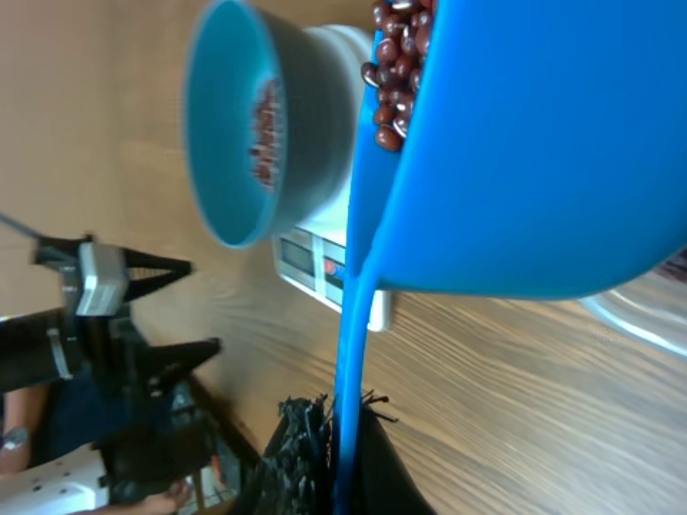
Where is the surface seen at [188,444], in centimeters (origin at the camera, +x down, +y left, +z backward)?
(24.7, 20.6, -61.4)

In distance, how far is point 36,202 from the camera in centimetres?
93.8

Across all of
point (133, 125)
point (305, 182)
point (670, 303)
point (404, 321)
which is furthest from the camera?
point (133, 125)

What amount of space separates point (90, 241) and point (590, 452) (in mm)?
352

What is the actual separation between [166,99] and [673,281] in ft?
2.373

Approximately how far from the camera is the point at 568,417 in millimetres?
253

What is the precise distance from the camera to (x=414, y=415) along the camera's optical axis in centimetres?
35.3

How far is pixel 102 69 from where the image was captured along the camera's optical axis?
0.937 meters

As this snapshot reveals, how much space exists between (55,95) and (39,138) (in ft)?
0.296

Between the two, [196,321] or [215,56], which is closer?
[215,56]

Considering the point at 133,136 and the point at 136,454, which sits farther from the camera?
the point at 133,136

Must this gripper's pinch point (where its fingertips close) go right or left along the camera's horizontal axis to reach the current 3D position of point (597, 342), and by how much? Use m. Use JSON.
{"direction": "right", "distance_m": 0.130}

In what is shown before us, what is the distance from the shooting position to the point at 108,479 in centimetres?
54.4

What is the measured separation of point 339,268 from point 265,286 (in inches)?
6.94

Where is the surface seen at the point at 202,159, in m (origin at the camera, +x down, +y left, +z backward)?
(-0.082, 0.118, -0.388)

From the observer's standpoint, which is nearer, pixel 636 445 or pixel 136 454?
pixel 636 445

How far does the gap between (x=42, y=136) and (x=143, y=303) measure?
38.7 centimetres

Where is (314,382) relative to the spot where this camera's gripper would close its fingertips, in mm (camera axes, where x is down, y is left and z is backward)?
(90, 29, -368)

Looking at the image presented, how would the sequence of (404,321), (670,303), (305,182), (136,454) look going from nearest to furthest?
1. (670,303)
2. (305,182)
3. (404,321)
4. (136,454)

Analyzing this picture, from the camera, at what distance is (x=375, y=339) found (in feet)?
1.247

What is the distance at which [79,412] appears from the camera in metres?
1.091

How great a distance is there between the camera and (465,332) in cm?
30.4

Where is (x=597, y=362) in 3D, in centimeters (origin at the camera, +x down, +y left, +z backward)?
(5.4, -13.1, -23.7)

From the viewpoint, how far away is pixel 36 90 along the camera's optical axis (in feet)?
2.909

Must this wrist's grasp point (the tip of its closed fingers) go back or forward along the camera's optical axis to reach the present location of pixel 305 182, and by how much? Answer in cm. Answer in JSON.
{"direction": "forward", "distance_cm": 19.0}

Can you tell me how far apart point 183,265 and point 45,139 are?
0.682 metres

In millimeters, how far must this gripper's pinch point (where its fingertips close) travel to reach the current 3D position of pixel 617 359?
192
